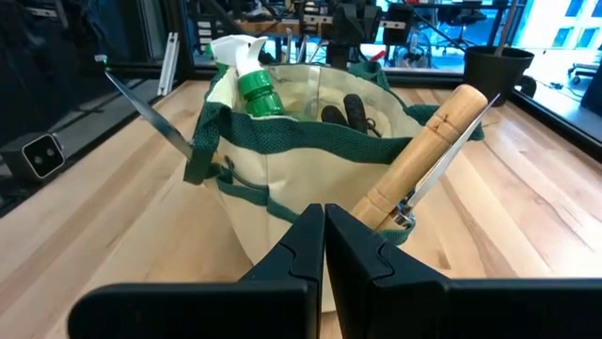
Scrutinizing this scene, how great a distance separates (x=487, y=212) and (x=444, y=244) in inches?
3.23

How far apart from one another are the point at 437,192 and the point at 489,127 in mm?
250

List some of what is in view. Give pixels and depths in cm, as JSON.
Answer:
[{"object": "wooden-handled trowel", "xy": [424, 161], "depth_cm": 15.2}]

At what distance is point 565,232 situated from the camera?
12.20 inches

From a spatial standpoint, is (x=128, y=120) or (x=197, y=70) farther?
(x=197, y=70)

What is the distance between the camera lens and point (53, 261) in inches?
10.68

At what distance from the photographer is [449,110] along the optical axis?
0.486 feet

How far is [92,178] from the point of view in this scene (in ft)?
1.255

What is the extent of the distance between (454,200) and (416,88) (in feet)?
1.384

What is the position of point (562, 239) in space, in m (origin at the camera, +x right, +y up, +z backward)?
(0.261, -0.071, -0.301)

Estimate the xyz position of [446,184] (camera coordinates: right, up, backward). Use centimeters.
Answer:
(18.2, -2.0, -38.0)

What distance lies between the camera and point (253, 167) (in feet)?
0.585

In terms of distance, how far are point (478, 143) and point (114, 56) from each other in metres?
0.848

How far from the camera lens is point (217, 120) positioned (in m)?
0.177

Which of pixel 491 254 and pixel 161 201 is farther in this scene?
pixel 161 201

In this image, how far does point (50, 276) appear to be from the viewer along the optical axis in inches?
10.14

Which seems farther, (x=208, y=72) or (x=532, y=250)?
(x=208, y=72)

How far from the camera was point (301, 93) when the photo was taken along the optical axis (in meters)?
0.299
